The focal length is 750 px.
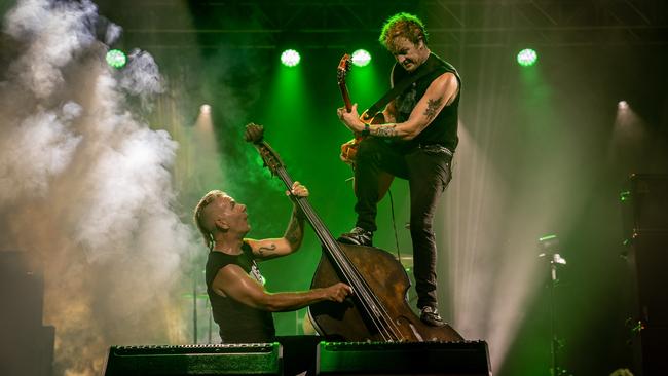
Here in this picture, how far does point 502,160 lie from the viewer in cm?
1238

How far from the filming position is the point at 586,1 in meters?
11.1

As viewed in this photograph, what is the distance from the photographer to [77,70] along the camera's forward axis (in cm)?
1159

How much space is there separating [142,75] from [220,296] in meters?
7.43

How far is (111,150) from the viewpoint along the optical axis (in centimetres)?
1163

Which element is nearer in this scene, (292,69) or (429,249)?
(429,249)

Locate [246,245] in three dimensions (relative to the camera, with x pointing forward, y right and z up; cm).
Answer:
(569, -67, -43)

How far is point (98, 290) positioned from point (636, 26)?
9.03 meters

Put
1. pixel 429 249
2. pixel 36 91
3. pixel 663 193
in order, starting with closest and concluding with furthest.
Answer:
pixel 429 249 → pixel 663 193 → pixel 36 91

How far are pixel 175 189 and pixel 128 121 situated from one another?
129 centimetres

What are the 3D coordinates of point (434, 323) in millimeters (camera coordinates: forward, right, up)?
(4613, 618, -833)

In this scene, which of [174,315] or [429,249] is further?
[174,315]

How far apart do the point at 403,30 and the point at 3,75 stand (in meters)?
7.94

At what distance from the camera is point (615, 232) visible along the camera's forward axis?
39.1 feet

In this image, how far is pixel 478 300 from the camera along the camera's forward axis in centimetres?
1194

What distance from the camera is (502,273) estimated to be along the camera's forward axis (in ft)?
39.5

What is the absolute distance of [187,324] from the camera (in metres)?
11.6

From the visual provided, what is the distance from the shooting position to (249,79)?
12.1 metres

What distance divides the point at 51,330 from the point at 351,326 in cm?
610

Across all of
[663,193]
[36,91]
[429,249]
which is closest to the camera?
[429,249]

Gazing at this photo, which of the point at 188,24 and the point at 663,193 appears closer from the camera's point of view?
the point at 663,193

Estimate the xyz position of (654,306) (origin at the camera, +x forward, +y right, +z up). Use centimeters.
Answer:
(786, 336, -125)

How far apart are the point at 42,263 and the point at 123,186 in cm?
167
